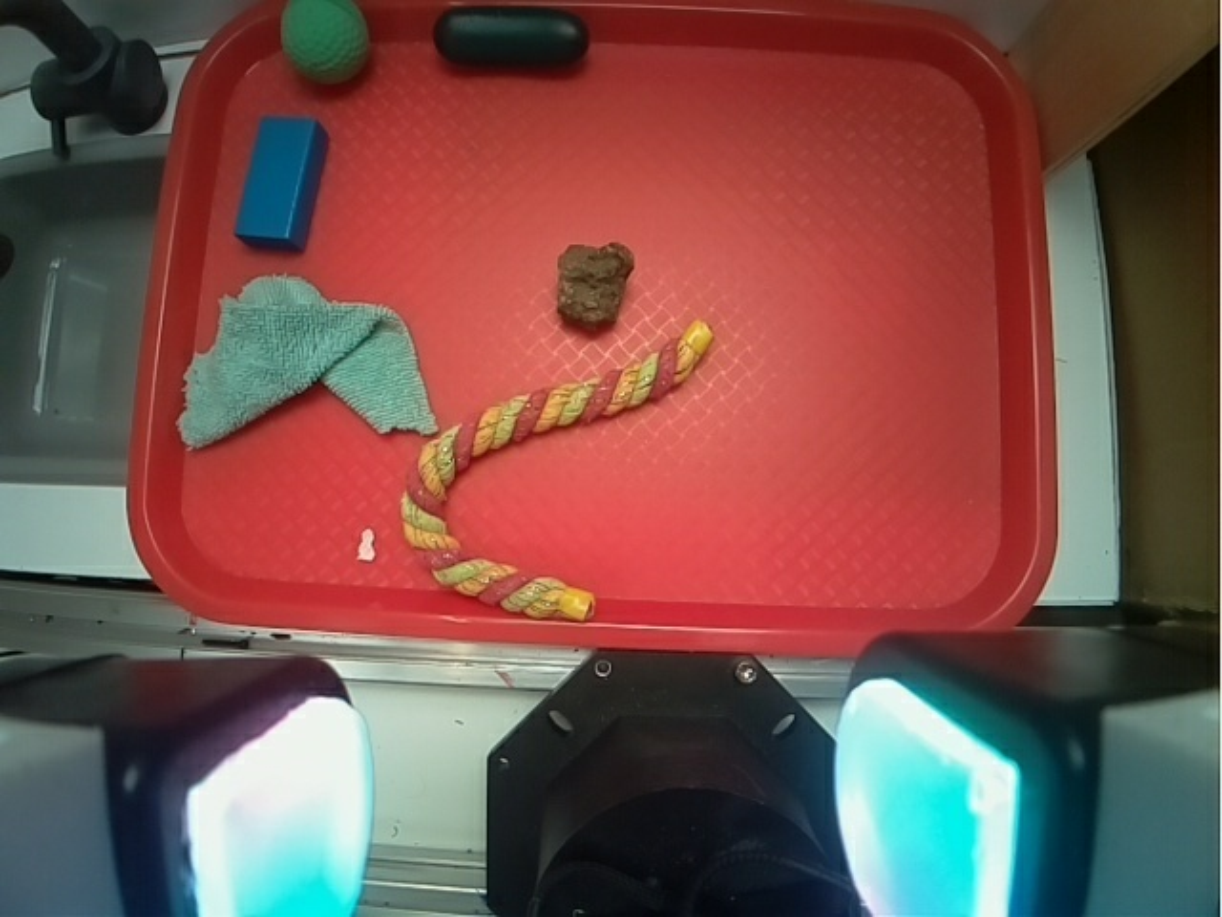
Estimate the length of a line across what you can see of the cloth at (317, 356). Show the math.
True size ≈ 10.8 cm
Endpoints: (192, 364), (415, 351)
Size in the image = √((415 − 192)² + (364 − 351)²) = 223 px
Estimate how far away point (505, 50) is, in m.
0.290
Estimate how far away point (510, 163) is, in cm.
29.9
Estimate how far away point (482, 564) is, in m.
0.273
